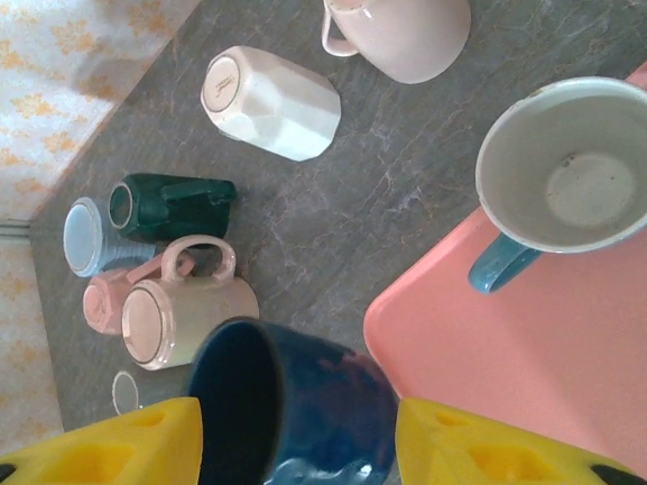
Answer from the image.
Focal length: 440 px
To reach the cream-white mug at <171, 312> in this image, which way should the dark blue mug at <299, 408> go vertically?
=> up
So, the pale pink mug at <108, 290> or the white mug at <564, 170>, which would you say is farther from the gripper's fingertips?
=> the pale pink mug
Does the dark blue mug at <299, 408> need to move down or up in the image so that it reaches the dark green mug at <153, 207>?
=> up
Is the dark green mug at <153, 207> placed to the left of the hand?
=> yes
